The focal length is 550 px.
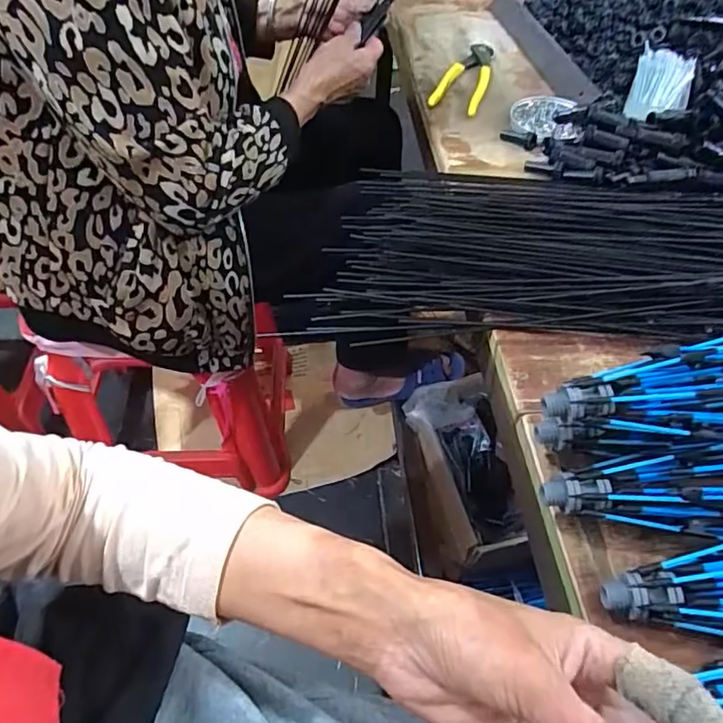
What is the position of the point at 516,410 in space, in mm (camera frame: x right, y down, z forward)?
(112, 36, 400)

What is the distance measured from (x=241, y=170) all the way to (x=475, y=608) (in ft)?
1.623

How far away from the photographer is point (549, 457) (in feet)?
1.225

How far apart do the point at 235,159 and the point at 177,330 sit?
0.758 feet

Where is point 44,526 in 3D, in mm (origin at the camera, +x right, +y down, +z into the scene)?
(-178, 93, 312)

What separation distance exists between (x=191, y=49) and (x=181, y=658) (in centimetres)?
53.7

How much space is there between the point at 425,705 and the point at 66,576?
0.234m

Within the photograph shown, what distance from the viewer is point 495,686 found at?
0.733ft

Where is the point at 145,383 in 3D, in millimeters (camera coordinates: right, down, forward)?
(-534, 54, 1369)

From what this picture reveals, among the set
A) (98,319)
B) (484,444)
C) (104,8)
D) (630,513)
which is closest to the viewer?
(630,513)

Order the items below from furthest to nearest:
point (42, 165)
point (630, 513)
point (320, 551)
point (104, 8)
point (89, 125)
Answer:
point (42, 165), point (89, 125), point (104, 8), point (630, 513), point (320, 551)

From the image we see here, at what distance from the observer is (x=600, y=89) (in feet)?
2.173

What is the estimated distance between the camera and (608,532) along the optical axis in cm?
34.2

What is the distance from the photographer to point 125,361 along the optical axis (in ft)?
2.761

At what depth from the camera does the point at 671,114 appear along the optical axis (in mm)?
580

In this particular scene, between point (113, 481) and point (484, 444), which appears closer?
point (113, 481)

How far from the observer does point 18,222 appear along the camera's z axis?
61.2cm

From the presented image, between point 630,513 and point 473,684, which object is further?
point 630,513

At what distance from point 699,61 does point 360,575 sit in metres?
0.706

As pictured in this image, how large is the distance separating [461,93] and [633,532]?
21.32 inches

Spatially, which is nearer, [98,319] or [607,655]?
[607,655]

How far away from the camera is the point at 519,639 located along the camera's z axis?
0.234 m

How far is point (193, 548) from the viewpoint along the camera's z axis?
30.4cm
